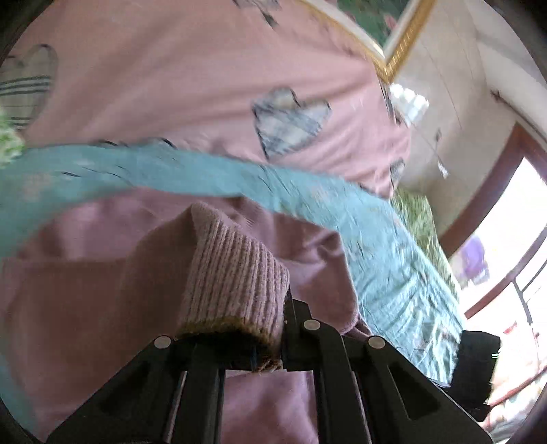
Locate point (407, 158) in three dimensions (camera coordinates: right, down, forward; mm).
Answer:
(614, -313, 760)

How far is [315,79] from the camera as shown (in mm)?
390

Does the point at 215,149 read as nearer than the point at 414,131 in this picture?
Yes

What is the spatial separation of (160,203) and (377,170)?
0.736m

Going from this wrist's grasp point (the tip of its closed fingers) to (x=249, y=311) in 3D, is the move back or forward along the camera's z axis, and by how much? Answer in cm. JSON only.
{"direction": "back", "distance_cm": 6.1}

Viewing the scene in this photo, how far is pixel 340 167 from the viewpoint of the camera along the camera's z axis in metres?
0.620

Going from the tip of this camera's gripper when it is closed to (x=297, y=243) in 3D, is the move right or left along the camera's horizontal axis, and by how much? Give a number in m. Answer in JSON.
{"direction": "right", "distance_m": 0.046}

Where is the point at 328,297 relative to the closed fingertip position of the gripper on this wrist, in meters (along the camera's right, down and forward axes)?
(0.088, 0.067, 0.165)

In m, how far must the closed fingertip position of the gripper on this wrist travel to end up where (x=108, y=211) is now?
0.244

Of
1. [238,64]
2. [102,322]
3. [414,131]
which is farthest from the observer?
[414,131]

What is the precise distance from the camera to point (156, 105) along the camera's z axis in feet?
0.926

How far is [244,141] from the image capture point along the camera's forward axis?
43.3 cm

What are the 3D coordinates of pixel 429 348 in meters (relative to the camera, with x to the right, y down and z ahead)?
(0.356, 0.266, 0.313)

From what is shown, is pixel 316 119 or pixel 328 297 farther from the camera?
pixel 316 119

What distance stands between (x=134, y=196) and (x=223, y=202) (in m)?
0.147

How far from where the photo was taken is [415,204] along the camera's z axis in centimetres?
125.8

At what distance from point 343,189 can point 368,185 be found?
18.3 centimetres

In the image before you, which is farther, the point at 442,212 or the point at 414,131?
the point at 442,212

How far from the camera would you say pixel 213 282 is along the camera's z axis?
7.6cm

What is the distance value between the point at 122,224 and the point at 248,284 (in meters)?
0.238

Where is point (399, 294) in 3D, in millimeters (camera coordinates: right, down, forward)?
(311, 156, 419)

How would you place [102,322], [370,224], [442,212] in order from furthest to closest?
[442,212] > [370,224] > [102,322]

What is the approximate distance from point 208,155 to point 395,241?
0.577 m

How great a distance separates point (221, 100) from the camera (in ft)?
1.094

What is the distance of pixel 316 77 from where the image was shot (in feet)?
1.274

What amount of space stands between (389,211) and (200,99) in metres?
0.719

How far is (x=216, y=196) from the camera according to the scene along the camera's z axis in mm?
347
